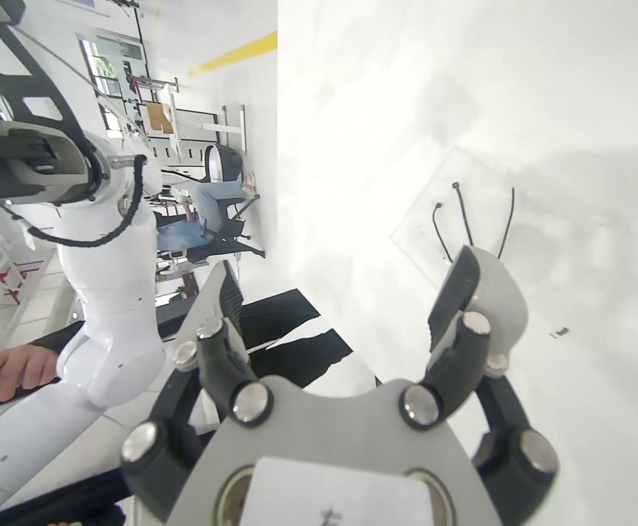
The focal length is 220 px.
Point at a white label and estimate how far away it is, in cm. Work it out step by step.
Pixel: (289, 492)
Endpoints: (248, 491), (428, 491)
Apparent size = 428 - 248 = 180 px
True size ~ 3.7 cm
Distance from the camera = focal length * true size / apparent size = 220 * 3.7 / 180 = 4.5 cm
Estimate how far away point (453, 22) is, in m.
0.176
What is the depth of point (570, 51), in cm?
13.1
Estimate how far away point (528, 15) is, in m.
0.143
